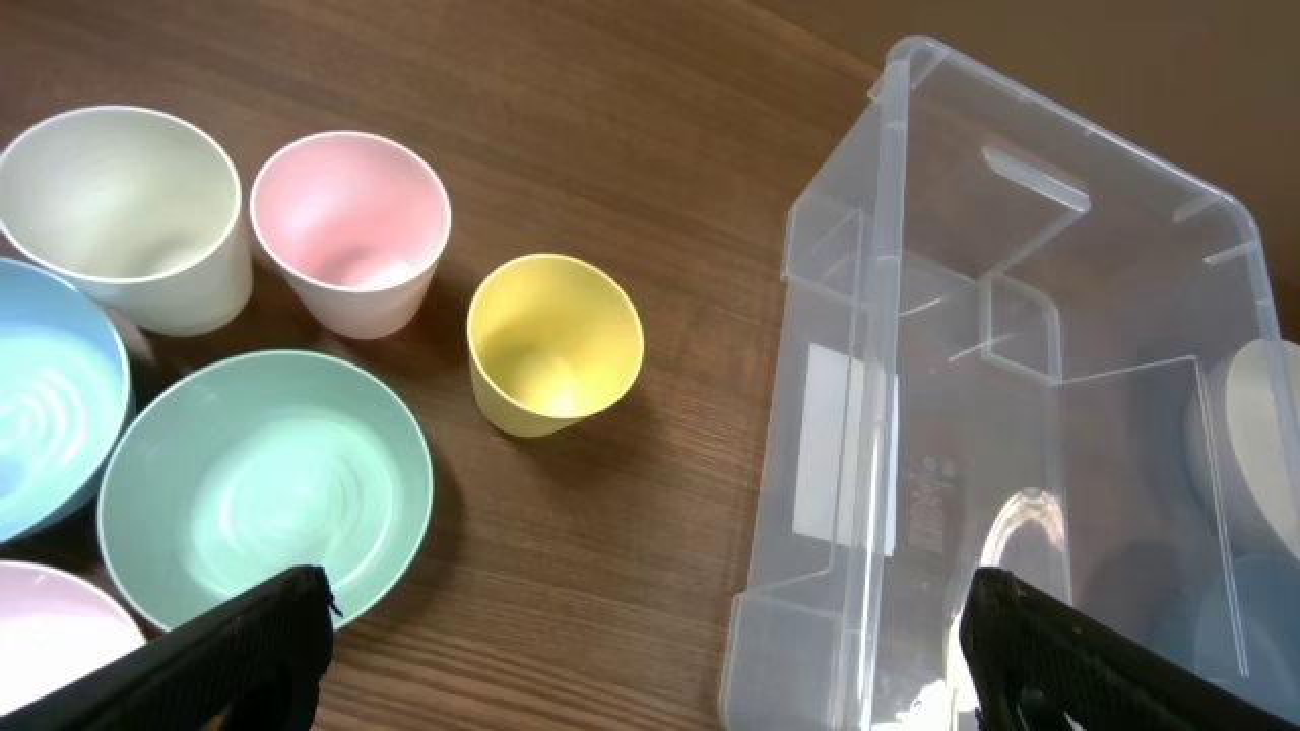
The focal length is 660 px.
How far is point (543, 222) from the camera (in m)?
0.397
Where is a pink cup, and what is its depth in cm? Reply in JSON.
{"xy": [350, 210], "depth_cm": 32.1}
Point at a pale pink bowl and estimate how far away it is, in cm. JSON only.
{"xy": [70, 630], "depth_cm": 25.7}
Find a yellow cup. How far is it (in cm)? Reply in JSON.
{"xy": [557, 342], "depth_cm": 35.5}
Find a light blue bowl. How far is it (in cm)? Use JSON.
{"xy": [66, 372], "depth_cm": 28.9}
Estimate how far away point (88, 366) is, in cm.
29.1
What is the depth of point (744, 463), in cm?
38.9
